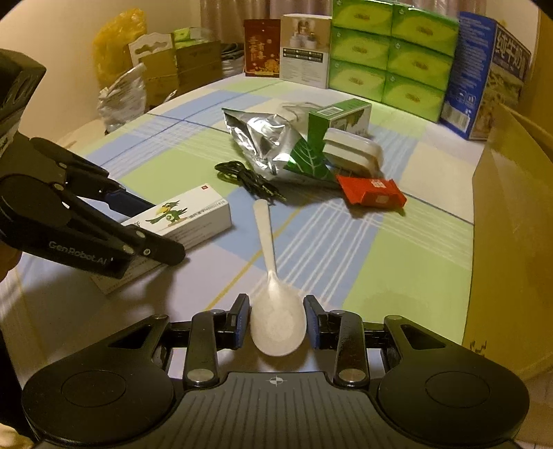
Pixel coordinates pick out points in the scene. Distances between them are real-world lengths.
> Distance, the spot at 371,213 to the spot at 306,234? Tell me briefly.
Around 7.3 centimeters, point to point.
> Give me the depth of the spot at 221,258. Answer in a sentence.
The spot at 221,258 sits about 19.8 centimeters away.
> How far is the spot at 147,58 beyond the spot at 277,121 as seen from the camera? Answer in a sentence.
It's 63.5 centimeters deeper.
> Range to the spot at 324,28? Answer in a sentence.
It's about 41.4 centimeters away.
> does the spot at 306,234 sit further than 50 centimeters away from the lens
no
> which of the spot at 403,54 and the spot at 371,213 does the camera see from farther away
Answer in a sentence.
The spot at 403,54 is more distant.
